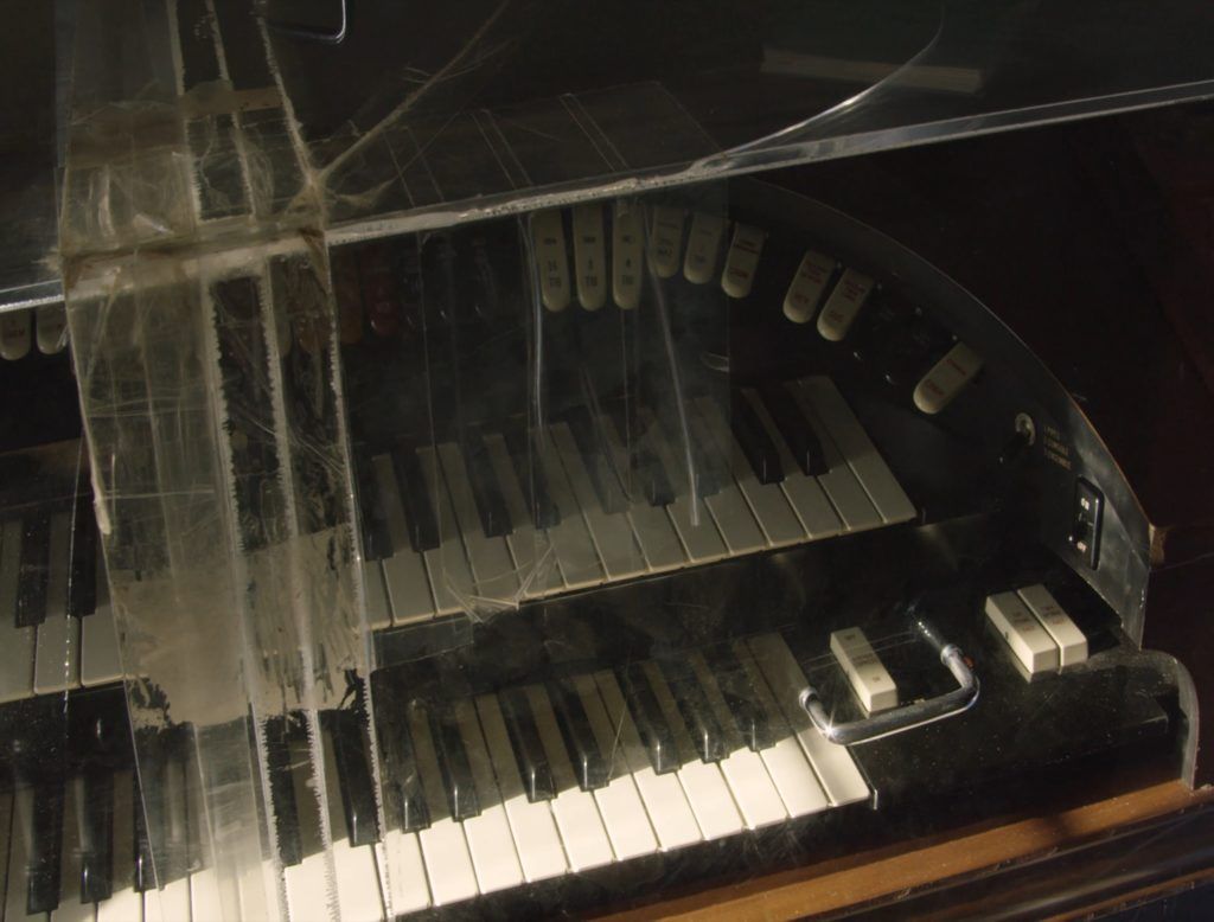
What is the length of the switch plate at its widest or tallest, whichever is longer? 4.4 centimetres.
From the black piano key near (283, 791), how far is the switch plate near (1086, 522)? Looks like 42.8 centimetres.
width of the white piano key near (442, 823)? Just about 2.3 centimetres.
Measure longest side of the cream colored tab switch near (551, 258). 4.7 centimetres.
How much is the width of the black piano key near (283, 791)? Close to 1.1 centimetres.
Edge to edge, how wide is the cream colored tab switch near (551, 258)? About 1.5 centimetres across.
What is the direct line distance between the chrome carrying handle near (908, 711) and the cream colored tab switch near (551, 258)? I get 31.2 centimetres.
